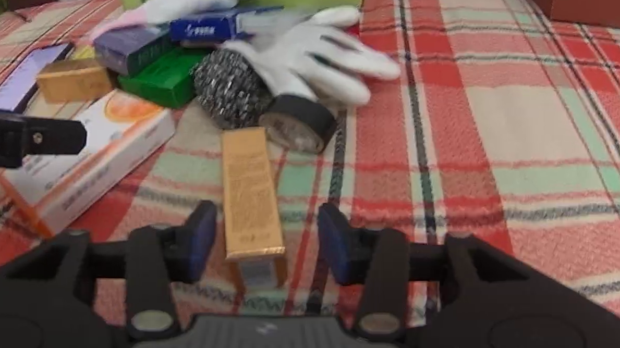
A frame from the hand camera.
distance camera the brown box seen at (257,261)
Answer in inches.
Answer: 6in.
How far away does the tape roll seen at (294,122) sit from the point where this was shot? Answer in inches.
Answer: 9in.
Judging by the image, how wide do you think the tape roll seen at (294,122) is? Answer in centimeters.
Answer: 4cm.
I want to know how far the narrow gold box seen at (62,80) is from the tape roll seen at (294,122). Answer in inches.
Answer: 8in.
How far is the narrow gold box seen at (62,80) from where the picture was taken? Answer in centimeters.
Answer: 31cm.
